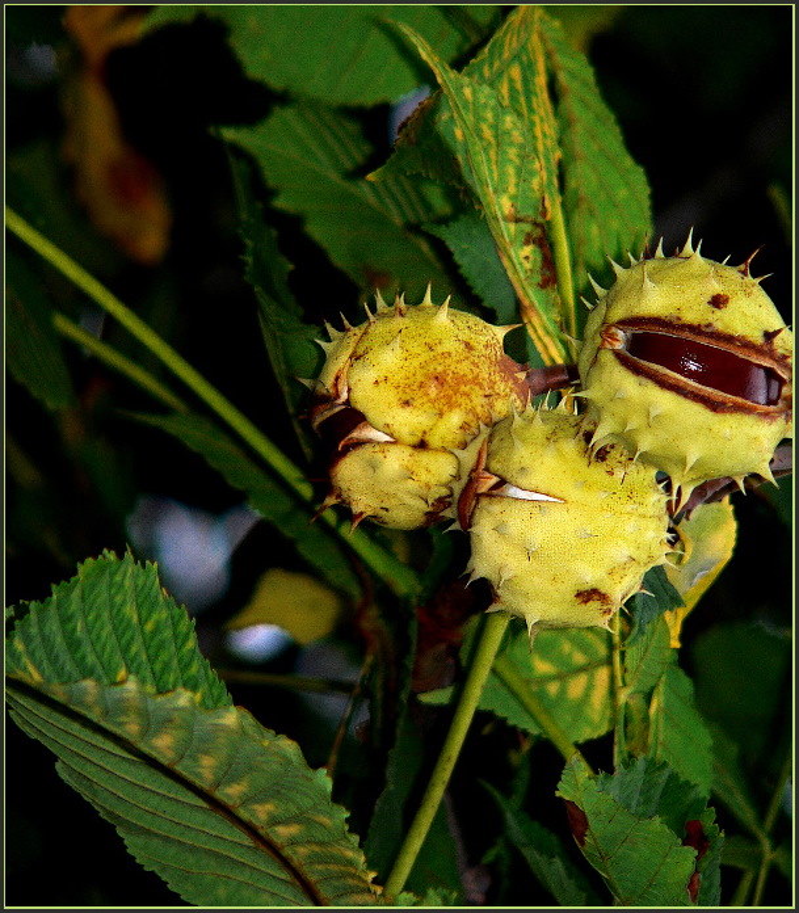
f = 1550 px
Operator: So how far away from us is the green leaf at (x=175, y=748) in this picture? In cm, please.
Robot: 33.6
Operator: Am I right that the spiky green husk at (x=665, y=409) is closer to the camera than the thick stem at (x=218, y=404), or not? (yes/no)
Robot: yes
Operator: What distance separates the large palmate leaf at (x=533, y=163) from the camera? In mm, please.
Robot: 409
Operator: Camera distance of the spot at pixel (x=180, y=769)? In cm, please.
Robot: 34.1
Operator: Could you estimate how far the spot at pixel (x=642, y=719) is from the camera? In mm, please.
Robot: 423
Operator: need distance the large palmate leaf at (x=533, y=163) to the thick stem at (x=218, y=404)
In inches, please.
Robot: 4.5
